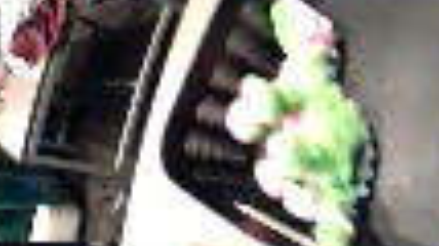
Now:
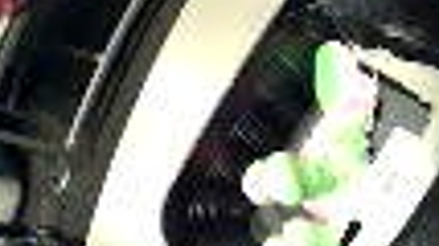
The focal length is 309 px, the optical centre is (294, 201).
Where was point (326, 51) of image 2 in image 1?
[282, 3]
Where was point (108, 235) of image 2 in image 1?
[143, 210]
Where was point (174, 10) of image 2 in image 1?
hidden
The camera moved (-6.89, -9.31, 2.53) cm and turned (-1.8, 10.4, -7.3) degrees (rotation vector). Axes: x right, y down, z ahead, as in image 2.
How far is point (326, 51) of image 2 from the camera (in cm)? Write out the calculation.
In image 1: (282, 3)
Lens distortion: too large to triangulate
Depth by eye ≈ 28.9 cm
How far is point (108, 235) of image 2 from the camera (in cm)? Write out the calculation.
In image 1: (143, 210)
Lens distortion: too large to triangulate
Depth by eye ≈ 43.7 cm
